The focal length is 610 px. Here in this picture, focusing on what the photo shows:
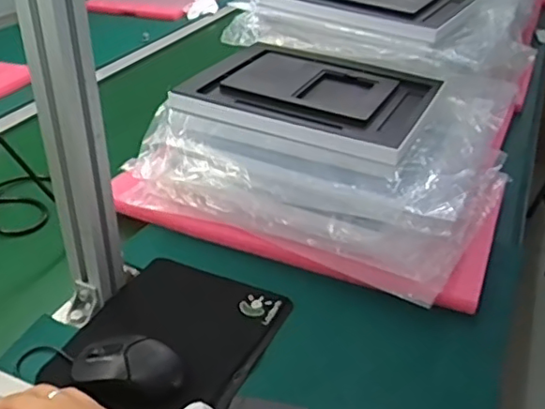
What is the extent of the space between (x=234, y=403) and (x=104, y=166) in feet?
0.855

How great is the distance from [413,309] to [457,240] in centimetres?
10.2

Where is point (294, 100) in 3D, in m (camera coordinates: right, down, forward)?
(0.027, -0.132, 0.774)

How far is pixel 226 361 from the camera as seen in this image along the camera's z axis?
604 mm

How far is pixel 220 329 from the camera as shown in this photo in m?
0.646

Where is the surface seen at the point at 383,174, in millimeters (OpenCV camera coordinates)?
(125, -33, 691)

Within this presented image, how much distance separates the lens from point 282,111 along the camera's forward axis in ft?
2.486

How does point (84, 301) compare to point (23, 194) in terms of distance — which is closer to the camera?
point (84, 301)

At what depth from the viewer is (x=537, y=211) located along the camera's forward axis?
1.951m

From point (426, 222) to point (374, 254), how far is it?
0.224 feet

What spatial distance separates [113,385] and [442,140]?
0.475 m

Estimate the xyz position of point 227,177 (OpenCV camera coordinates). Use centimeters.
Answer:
(-5.5, -3.3, 74.2)

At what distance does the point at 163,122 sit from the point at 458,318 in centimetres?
43.3

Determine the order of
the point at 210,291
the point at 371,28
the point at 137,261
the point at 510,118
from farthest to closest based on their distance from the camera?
the point at 510,118 > the point at 371,28 > the point at 137,261 > the point at 210,291

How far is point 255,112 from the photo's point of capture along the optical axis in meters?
0.764

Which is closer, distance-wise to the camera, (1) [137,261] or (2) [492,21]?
(1) [137,261]

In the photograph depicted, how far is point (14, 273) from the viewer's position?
32.22 inches

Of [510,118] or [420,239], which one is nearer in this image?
[420,239]

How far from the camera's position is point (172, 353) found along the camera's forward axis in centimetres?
58.0

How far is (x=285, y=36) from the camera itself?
39.51 inches

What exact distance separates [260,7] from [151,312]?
0.573 m

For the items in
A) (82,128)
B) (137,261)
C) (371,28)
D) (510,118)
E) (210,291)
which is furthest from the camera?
(510,118)

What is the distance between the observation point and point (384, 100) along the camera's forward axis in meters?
0.808
